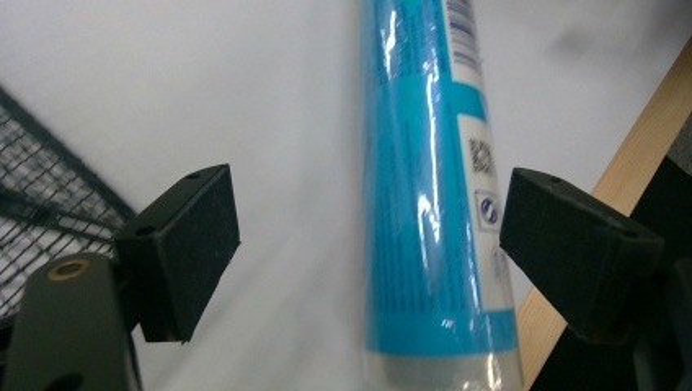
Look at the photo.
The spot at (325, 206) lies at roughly 19 cm from the camera.
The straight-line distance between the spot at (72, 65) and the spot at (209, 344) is 18 cm.
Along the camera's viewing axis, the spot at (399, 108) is 15 cm out.
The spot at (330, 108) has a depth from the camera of 20 cm.
